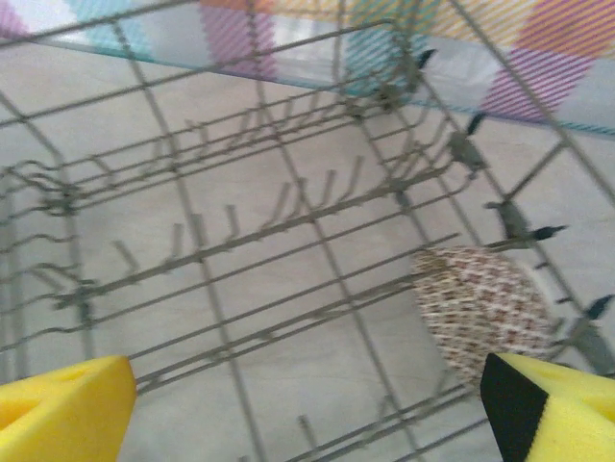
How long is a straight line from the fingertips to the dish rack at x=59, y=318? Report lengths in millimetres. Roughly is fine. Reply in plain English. The gap is 352 millimetres.
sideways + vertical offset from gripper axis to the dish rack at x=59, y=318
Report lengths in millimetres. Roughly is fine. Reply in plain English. You'd move 233 millimetres left and 156 millimetres down.
